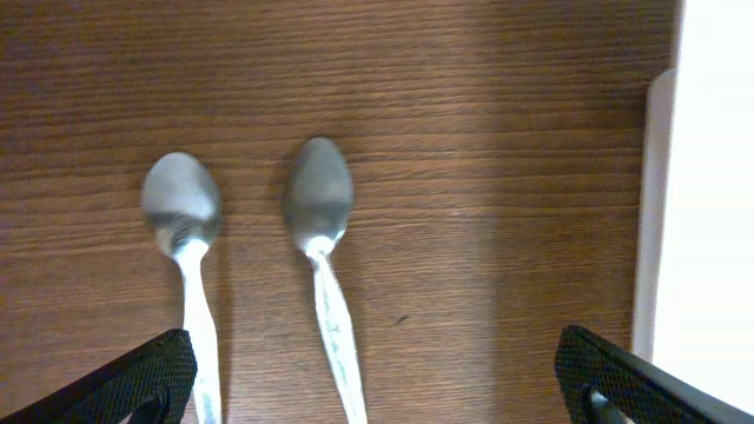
(1) Teleop check: in the wrist view, should I jog up or down to line up with the spoon at [179, 190], and how far? A rough figure will do.
Solution: Up by 16 mm.
(2) Does reaching the long shiny metal handle at [333, 317] mean moving the hand left or right?
Solution: Left.
(3) The spoon at [179, 190] is on the left or the right of the end effector?
Solution: Left.
(4) Along the line the hand is pointing, how far ahead of the fingertips does the spoon at [179, 190] lie? A rough figure will do.
Solution: Approx. 63 mm.
